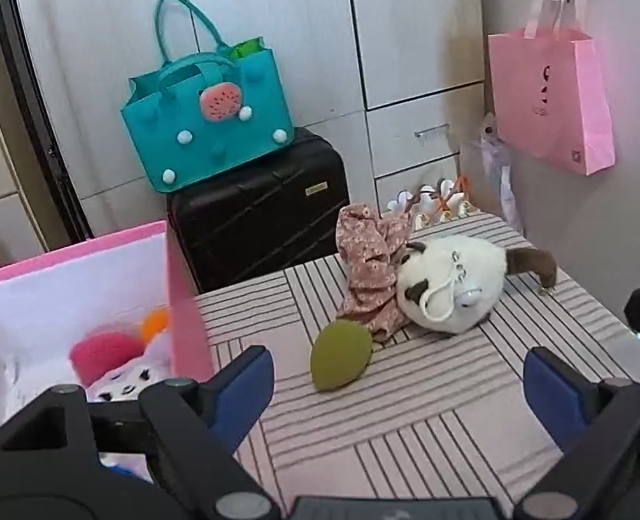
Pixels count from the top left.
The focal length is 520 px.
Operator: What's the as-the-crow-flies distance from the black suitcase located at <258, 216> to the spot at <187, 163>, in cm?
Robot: 17.0 cm
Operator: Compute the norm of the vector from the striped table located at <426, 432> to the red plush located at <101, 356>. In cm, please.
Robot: 25.1 cm
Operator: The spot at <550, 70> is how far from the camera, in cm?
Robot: 89.2 cm
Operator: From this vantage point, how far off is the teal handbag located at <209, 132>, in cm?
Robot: 93.2 cm
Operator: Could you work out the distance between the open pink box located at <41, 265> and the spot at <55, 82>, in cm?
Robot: 75.1 cm
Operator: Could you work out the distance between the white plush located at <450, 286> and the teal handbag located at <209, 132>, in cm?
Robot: 69.5 cm
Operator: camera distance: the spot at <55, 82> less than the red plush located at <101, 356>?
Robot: no
